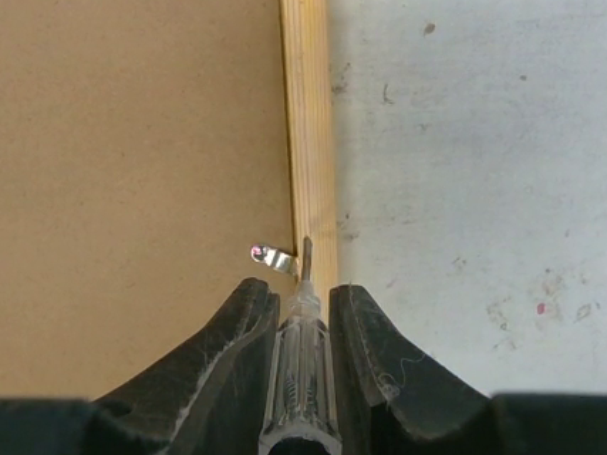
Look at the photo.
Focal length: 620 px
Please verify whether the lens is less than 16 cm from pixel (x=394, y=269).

No

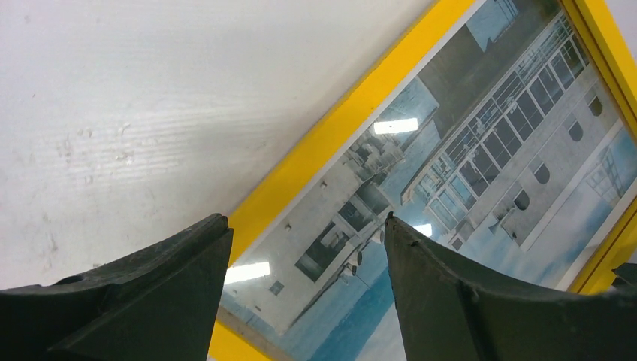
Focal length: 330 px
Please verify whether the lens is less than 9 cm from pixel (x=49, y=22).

No

